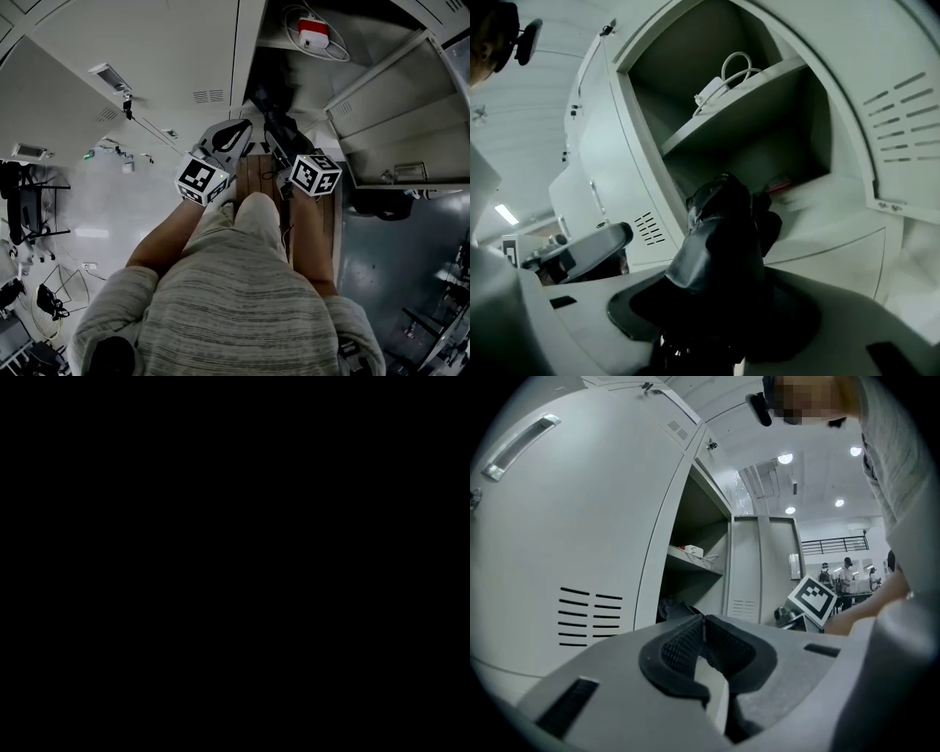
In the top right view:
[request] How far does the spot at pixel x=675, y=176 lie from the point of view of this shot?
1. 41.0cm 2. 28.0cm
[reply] 2
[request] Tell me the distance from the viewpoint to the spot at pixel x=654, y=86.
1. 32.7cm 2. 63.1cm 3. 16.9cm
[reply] 1
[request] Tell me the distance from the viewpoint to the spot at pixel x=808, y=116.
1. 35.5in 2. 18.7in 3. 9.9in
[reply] 3
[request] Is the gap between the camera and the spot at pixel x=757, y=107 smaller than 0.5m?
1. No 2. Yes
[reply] 2
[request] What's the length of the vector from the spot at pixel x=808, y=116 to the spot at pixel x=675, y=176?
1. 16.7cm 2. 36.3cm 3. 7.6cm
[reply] 2
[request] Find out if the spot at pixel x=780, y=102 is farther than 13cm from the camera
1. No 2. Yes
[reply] 2
